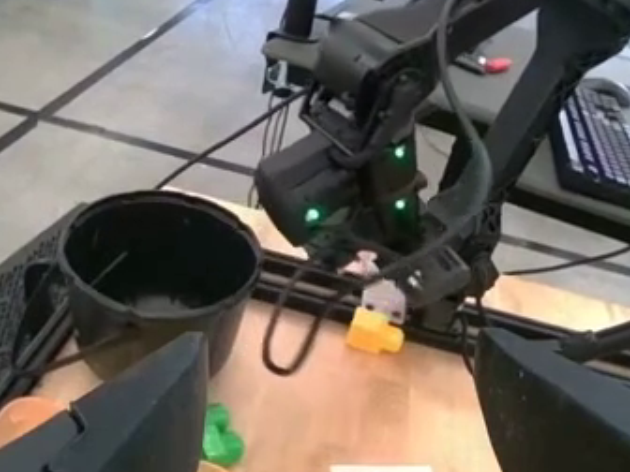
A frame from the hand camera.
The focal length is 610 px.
less depth (pixel (535, 311) vs pixel (267, 191)): pixel (267, 191)
distance camera to pixel (207, 126): 2.89 metres
pixel (34, 32) farther than pixel (329, 261) by: 2.87 metres
